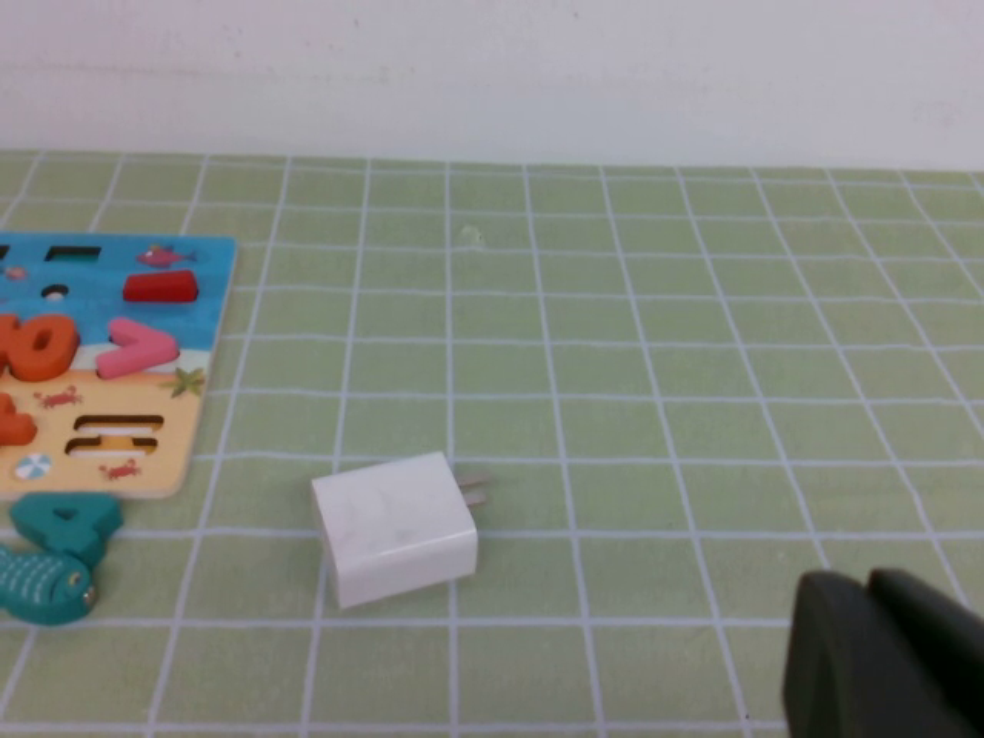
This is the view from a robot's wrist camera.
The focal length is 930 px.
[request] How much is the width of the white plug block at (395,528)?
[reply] 2.0 inches.
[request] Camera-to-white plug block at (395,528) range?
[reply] 12.9 inches.
